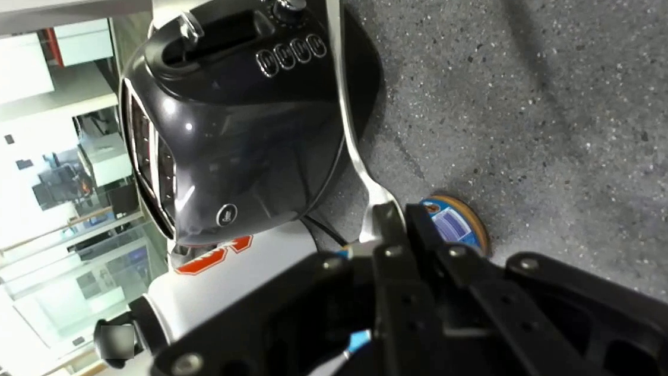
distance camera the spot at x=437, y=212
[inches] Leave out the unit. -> 13.4
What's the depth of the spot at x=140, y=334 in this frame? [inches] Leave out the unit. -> 20.5
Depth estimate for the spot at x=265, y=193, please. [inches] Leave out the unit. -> 15.5
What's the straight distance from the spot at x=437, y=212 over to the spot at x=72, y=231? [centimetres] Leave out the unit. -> 582.0
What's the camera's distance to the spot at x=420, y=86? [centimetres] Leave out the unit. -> 34.8
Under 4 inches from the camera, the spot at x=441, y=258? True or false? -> false
